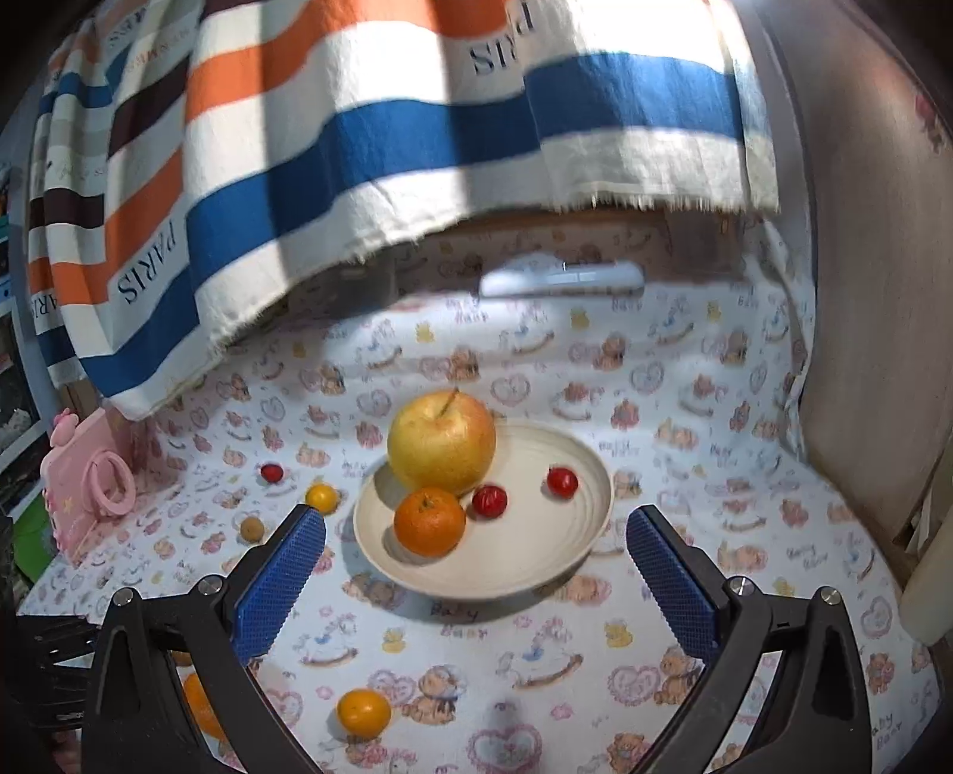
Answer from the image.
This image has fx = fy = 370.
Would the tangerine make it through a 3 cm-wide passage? No.
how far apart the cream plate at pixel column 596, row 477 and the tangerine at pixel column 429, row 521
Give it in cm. 13.3 cm.
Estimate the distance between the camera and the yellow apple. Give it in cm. 25.7 cm.
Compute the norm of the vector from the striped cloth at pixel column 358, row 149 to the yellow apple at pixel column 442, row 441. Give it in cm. 21.6 cm.
